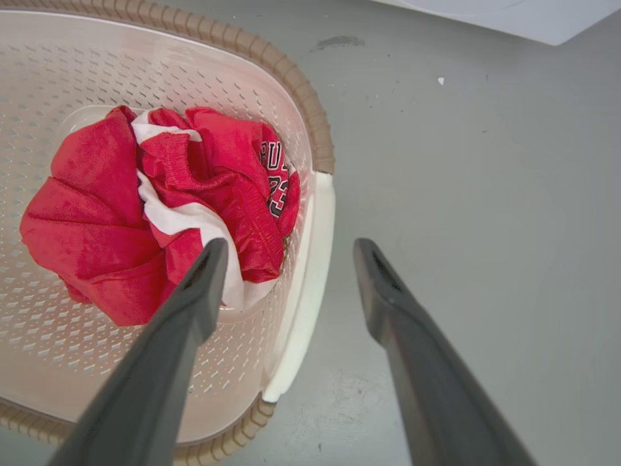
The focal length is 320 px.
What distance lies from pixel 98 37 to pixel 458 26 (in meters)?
0.314

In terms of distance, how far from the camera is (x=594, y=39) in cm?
31.0

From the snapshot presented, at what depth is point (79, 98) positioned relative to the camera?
0.938ft

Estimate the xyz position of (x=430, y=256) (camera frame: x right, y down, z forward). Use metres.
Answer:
(0.117, 0.023, 0.326)

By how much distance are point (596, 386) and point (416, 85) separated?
0.351m

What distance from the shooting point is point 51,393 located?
0.195 m

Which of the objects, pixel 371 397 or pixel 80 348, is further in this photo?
pixel 371 397

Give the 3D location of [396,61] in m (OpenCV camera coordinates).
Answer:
(0.083, -0.166, 0.315)

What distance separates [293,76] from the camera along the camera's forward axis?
17.5 cm

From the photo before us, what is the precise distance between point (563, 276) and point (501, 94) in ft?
0.612

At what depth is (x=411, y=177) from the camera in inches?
12.66

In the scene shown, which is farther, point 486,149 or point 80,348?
point 486,149

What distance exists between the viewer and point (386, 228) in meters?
0.325

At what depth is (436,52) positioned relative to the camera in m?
0.314

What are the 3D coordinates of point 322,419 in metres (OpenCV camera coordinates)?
(0.012, 0.193, 0.334)

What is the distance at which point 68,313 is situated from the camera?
0.871 ft

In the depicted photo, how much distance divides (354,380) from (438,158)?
237 millimetres

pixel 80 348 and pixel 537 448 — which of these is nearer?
pixel 80 348

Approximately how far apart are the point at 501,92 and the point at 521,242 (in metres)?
0.145

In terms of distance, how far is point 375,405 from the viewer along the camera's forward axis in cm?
33.3

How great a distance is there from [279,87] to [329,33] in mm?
172
